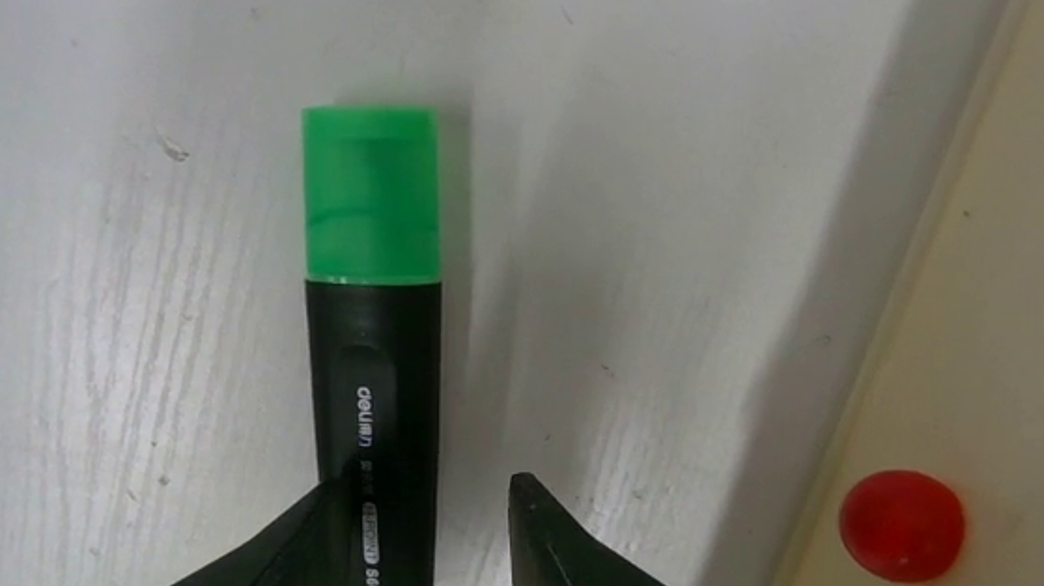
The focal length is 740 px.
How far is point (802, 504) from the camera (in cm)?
16.2
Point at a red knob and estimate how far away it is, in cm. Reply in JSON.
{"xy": [902, 523], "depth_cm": 11.9}
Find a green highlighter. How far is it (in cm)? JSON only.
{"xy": [370, 159], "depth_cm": 12.9}
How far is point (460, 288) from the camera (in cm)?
15.3
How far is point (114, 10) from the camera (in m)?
0.141
